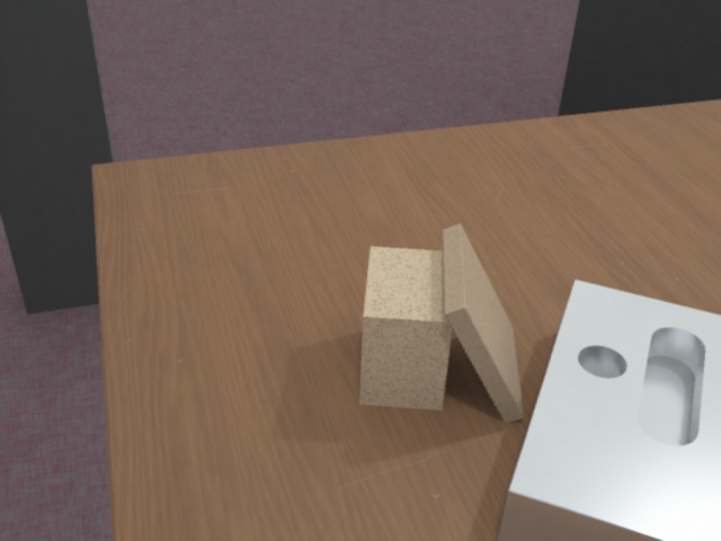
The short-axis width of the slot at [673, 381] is 28 millimeters.
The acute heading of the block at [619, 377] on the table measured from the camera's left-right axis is 68 degrees.
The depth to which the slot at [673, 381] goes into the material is 21 millimeters.
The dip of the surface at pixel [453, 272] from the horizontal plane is 29 degrees.
